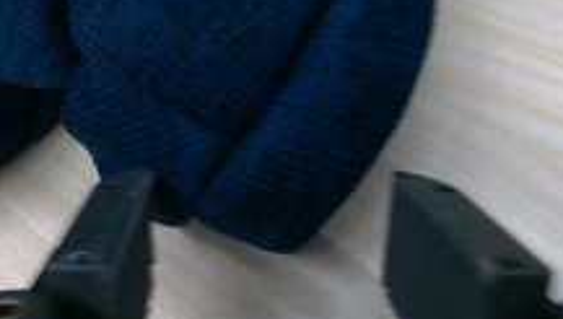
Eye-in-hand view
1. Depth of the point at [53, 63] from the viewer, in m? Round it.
0.11 m
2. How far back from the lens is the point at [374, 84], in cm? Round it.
9 cm
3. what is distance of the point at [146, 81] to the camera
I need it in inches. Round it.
4 in
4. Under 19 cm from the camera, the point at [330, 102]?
yes
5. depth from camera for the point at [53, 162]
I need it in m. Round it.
0.15 m
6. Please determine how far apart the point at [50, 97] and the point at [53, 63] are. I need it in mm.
43 mm
